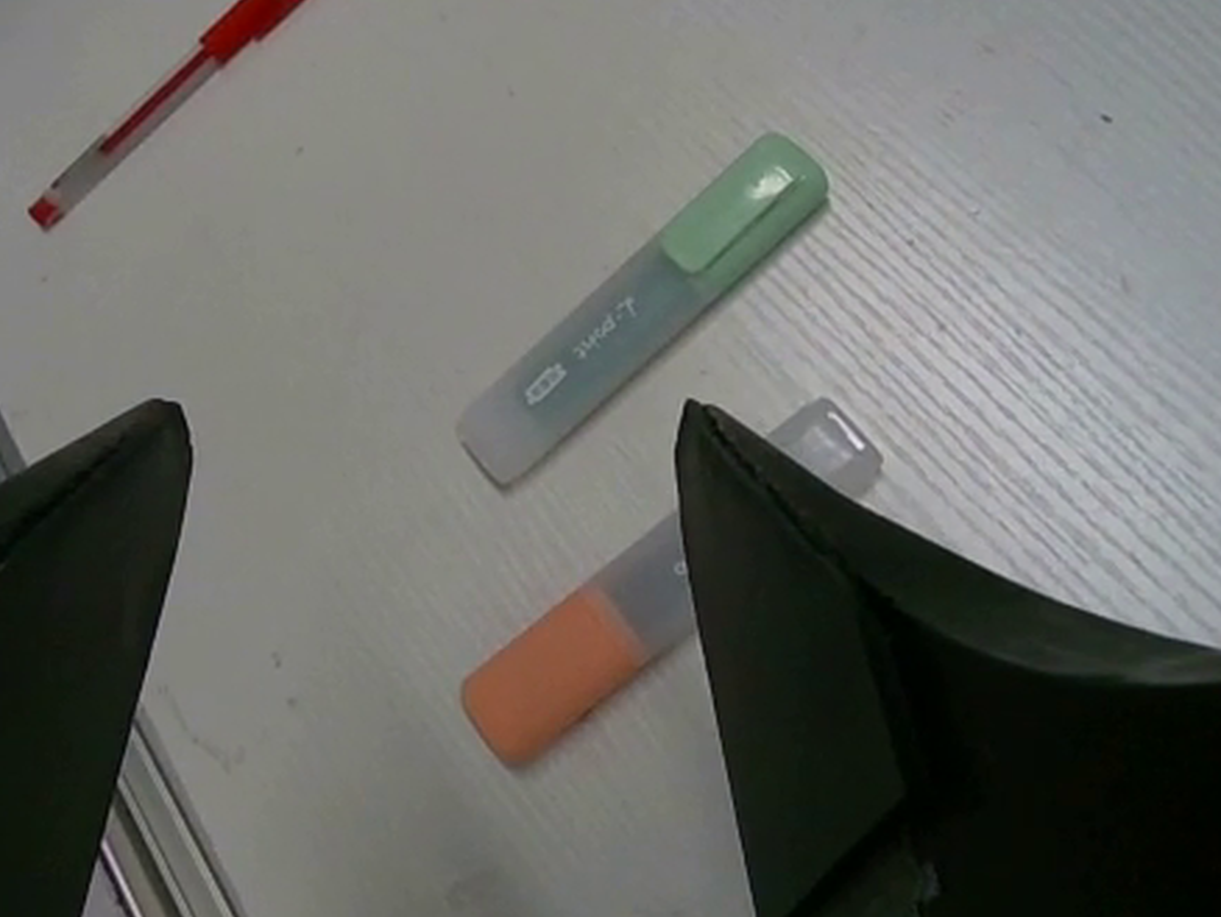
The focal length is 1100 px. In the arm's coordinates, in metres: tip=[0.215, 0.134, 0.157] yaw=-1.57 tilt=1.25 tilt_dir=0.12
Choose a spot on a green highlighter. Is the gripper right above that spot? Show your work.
Green highlighter: at (645, 307)
Spot straight below the gripper: (627, 550)
Offset right in the picture ≈ 0.007 m
Offset up in the picture ≈ 0.062 m
Picture right, in the arm's axes = (cos(yaw), sin(yaw)) = (cos(-1.57), sin(-1.57)) = (0.001, -1.000)
Picture up, in the arm's axes = (-sin(yaw), cos(yaw)) = (1.000, 0.001)
Move = offset right × picture right + offset up × picture up = 0.007 × (0.001, -1.000) + 0.062 × (1.000, 0.001) = (0.062, -0.007) m
New position = tip + move = (0.215, 0.134) + (0.062, -0.007) = (0.277, 0.127) m
Distance to move = √(0.062² + (-0.007)²) = 0.062 m
Lined up (within 0.02 m)? 0.062 ≥ 0.02, so no
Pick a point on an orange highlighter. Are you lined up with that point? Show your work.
Orange highlighter: at (659, 622)
Spot straight below the gripper: (627, 550)
Offset right in the picture ≈ 0.007 m
Offset up in the picture ≈ -0.017 m
Picture right, in the arm's axes = (cos(yaw), sin(yaw)) = (cos(-1.57), sin(-1.57)) = (0.001, -1.000)
Picture up, in the arm's axes = (-sin(yaw), cos(yaw)) = (1.000, 0.001)
Move = offset right × picture right + offset up × picture up = 0.007 × (0.001, -1.000) + (-0.017) × (1.000, 0.001) = (-0.017, -0.007) m
New position = tip + move = (0.215, 0.134) + (-0.017, -0.007) = (0.198, 0.127) m
Distance to move = √((-0.017)² + (-0.007)²) = 0.018 m
Lined up (within 0.02 m)? 0.018 < 0.02, so yes
